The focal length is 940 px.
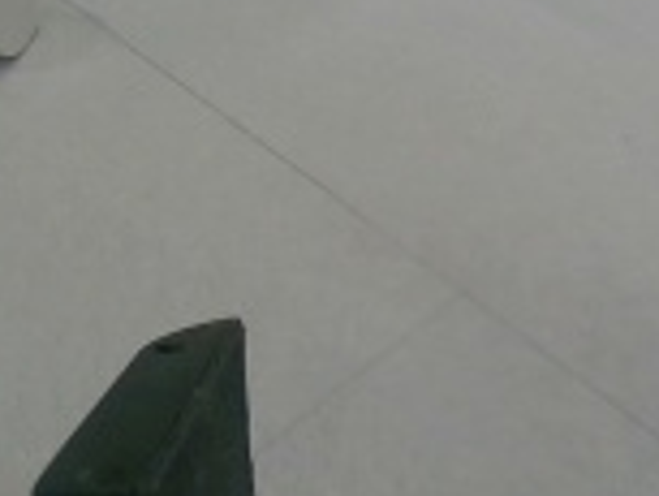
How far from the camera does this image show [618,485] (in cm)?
14.9

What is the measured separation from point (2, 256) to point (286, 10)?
0.329 feet

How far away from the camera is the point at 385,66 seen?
0.231 m

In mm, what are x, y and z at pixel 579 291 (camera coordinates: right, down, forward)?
(49, 8, 179)

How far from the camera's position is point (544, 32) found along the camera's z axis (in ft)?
0.788

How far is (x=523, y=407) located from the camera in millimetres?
161

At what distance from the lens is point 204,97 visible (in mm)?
225

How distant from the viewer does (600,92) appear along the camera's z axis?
222mm

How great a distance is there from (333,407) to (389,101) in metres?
0.087

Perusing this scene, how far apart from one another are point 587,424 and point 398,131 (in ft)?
0.279

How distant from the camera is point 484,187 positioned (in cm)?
20.0

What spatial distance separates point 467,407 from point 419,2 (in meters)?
0.128

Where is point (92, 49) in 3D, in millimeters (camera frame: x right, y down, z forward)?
(-57, -48, 239)

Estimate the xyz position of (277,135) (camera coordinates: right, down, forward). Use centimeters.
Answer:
(-1.1, -2.5, 21.4)

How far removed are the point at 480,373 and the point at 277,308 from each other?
41 millimetres

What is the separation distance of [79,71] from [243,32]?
41mm

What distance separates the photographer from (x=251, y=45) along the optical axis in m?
0.239

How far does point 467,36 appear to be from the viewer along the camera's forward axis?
239mm
